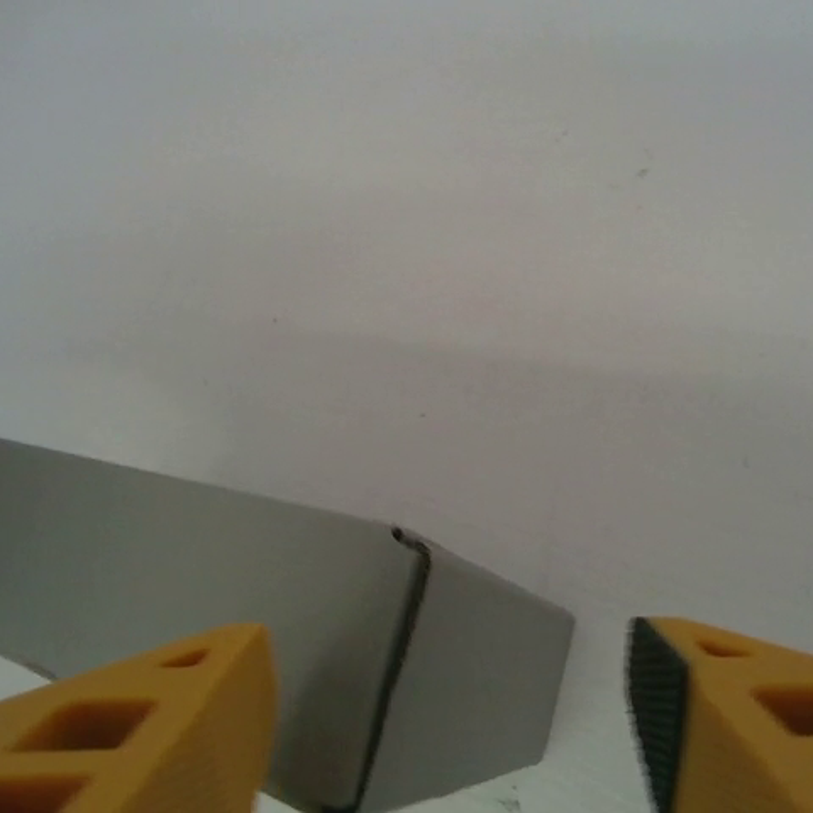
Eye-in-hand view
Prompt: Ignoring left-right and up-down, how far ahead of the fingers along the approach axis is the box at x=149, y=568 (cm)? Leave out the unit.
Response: 3.1

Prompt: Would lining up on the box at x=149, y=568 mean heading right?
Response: no

